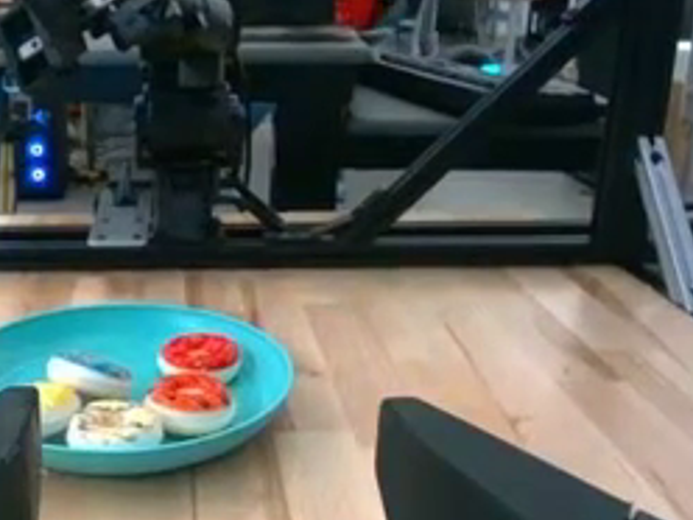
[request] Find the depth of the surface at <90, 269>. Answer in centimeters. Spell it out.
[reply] Sixty-eight centimetres.
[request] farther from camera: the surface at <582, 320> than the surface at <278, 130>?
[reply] No.
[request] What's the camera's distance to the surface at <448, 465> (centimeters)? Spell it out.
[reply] Nine centimetres.
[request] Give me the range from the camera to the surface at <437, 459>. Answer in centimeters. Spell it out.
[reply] Nine centimetres.
